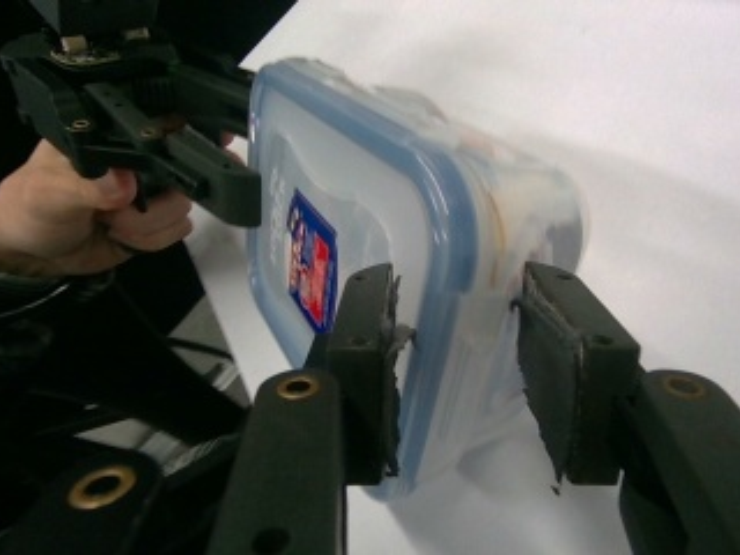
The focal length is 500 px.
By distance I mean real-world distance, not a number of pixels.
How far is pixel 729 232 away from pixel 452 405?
0.343 ft

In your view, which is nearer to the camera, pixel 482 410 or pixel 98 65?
pixel 482 410

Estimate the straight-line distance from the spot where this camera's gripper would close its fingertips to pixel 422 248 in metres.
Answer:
0.025

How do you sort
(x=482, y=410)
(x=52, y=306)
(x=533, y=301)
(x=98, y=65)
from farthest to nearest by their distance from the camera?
(x=52, y=306)
(x=98, y=65)
(x=482, y=410)
(x=533, y=301)

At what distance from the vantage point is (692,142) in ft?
0.522

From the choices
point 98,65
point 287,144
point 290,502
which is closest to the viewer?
point 290,502

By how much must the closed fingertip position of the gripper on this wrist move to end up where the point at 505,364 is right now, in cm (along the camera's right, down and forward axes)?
(1.2, 1.3, 0.1)

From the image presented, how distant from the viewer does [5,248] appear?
282mm

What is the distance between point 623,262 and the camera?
0.155m

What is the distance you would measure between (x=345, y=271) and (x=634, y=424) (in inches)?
3.23

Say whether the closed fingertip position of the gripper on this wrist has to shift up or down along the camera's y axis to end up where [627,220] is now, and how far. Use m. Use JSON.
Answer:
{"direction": "up", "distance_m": 0.025}

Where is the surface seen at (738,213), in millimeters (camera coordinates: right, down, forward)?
(109, -19, 139)

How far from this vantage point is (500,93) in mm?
231

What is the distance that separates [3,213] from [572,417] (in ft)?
0.958

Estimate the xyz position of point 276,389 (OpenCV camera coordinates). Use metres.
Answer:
(-0.012, 0.015, 0.068)

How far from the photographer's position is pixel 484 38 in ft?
0.855

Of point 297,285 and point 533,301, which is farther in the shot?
point 297,285

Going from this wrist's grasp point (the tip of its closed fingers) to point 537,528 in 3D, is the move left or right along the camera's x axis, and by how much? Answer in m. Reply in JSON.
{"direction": "right", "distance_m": 0.027}

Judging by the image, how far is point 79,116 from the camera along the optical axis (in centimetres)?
19.4

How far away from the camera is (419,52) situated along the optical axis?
0.293 m

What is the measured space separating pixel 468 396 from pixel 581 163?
120mm

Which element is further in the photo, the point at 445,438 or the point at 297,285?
the point at 297,285

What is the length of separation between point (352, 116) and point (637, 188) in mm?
101

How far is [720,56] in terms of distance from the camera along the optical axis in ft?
0.550

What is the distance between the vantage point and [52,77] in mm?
201

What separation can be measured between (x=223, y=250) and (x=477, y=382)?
242mm

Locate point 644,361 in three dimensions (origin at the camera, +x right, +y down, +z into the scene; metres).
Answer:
(0.078, 0.024, 0.137)
